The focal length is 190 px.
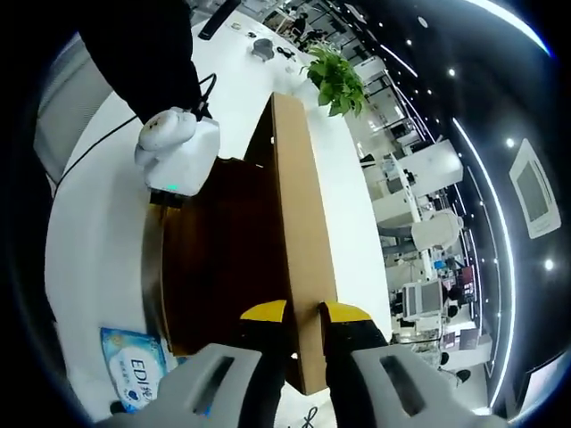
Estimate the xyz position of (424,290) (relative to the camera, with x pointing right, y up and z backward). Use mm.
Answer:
(1562, -908, -1851)

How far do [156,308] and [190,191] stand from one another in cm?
20.1

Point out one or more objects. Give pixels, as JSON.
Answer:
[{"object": "raised cardboard lid", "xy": [299, 233]}]

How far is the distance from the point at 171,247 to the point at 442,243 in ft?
8.743

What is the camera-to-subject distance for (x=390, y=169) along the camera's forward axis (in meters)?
4.118

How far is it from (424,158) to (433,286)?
14.797ft

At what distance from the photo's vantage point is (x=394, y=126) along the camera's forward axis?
5.534m

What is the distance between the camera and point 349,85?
0.611 meters

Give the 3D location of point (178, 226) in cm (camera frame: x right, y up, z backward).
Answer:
(-19.8, -1.3, -26.3)

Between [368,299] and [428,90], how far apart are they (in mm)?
5994

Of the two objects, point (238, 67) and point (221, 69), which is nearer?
point (221, 69)

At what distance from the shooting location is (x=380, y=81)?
4.956 m

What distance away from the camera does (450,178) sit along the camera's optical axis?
421.8 centimetres

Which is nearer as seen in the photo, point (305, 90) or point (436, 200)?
point (305, 90)

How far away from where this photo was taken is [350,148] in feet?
3.474

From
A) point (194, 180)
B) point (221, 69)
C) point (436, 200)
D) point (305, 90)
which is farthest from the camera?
point (436, 200)

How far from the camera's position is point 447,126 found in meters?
3.782

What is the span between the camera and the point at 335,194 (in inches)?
27.62
